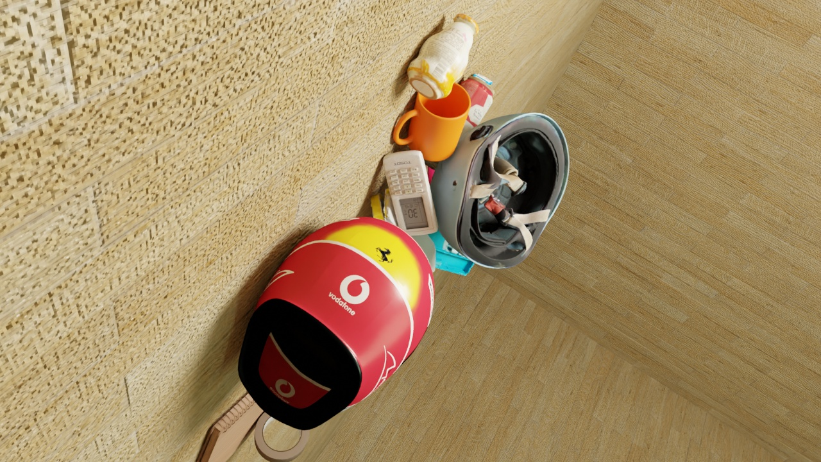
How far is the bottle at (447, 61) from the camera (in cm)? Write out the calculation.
Edge pixels: (471, 17), (419, 93)
Real size ≈ 11.7 cm
Size in pixels = √((471 − 419)² + (93 − 17)²) = 92 px
Focal length ≈ 590 px
Distance = focal length × real size / size in pixels = 590 × 11.7 / 92 = 75.0 cm
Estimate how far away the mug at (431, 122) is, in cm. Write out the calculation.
Edge pixels: (464, 89), (424, 159)
Real size ≈ 11.9 cm
Size in pixels = √((464 − 424)² + (159 − 89)²) = 81 px
Distance = focal length × real size / size in pixels = 590 × 11.9 / 81 = 86.7 cm
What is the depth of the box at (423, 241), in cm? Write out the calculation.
Edge pixels: (371, 196), (435, 268)
Real size ≈ 16.3 cm
Size in pixels = √((435 − 371)² + (268 − 196)²) = 96 px
Distance = focal length × real size / size in pixels = 590 × 16.3 / 96 = 100.2 cm
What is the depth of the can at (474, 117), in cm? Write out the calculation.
Edge pixels: (476, 73), (433, 172)
Real size ≈ 19.0 cm
Size in pixels = √((476 − 433)² + (172 − 73)²) = 108 px
Distance = focal length × real size / size in pixels = 590 × 19.0 / 108 = 103.8 cm
